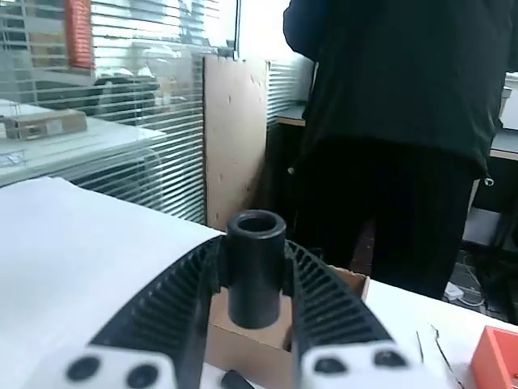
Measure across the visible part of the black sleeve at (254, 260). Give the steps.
Real span: about 4.6 cm
Edges: (249, 328), (258, 210)
Span in pixels = sqrt((258 - 249)^2 + (328 - 210)^2) = 118 px
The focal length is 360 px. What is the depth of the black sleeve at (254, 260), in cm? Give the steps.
Depth = focal length * real span / span in pixels = 360 * 4.6 / 118 = 14.0 cm
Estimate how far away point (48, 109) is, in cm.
79.2
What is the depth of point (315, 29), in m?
0.83
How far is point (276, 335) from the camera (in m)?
0.39
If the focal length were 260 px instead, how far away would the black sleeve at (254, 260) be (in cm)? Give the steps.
Depth = focal length * real span / span in pixels = 260 * 4.6 / 118 = 10.1 cm
